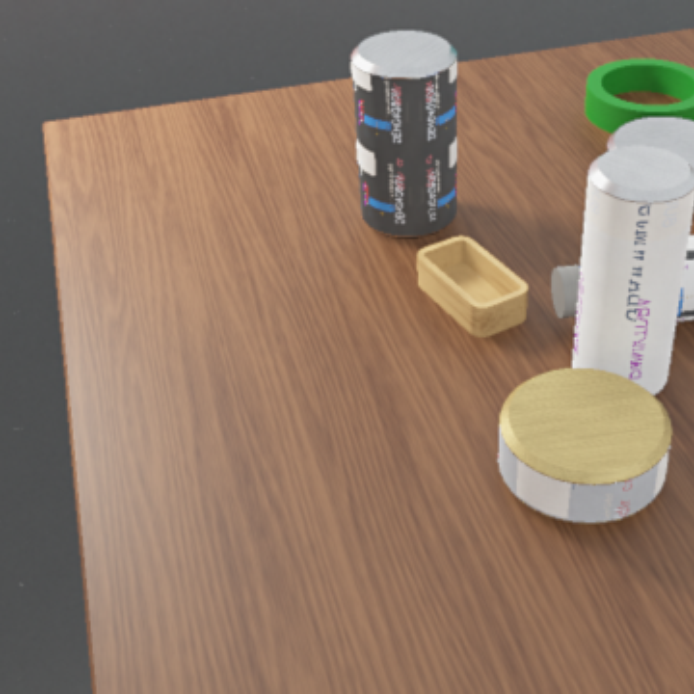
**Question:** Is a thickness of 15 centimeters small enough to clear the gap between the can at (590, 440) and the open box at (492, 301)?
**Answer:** nope

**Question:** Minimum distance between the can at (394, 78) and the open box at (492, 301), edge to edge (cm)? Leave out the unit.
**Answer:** 4

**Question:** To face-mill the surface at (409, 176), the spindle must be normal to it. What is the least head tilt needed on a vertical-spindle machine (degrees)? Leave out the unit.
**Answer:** 90

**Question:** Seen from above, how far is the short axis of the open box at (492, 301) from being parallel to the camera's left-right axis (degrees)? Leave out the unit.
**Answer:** 26

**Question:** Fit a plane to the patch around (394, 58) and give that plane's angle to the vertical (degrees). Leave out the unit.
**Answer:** 89

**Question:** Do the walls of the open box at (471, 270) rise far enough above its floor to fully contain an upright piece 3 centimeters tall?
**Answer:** nope

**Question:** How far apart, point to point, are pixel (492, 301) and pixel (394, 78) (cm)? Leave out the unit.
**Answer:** 15

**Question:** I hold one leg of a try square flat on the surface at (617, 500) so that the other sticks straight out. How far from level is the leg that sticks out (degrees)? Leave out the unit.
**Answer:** 0

